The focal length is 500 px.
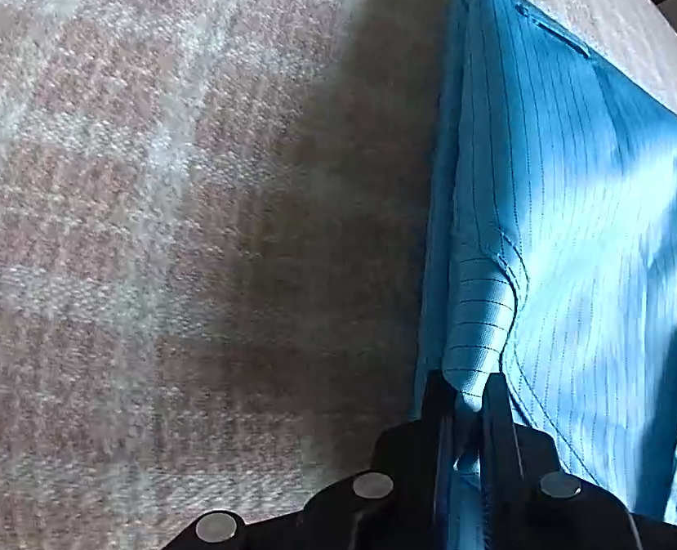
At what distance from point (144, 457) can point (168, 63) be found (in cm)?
10.4

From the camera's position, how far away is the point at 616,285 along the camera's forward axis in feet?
0.486

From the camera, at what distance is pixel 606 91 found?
0.171 metres

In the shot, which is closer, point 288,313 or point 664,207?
point 288,313

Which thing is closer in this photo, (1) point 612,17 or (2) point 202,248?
(2) point 202,248

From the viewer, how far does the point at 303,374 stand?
0.130 metres

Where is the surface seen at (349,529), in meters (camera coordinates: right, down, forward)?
(0.000, 0.037, 0.066)

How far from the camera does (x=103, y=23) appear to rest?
12.4 centimetres

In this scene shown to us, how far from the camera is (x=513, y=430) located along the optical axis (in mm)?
91

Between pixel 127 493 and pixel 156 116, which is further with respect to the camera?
pixel 156 116

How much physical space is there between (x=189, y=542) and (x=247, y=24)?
14.5 centimetres

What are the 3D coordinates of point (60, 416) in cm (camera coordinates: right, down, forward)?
(-6.4, 3.1, 9.7)

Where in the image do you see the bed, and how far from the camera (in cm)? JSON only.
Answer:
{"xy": [77, 152], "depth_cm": 11.4}

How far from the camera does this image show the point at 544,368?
0.420 feet

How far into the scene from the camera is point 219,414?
11.7 centimetres

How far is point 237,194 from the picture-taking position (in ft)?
0.440

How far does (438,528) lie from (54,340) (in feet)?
0.292

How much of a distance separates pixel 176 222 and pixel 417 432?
7.7cm
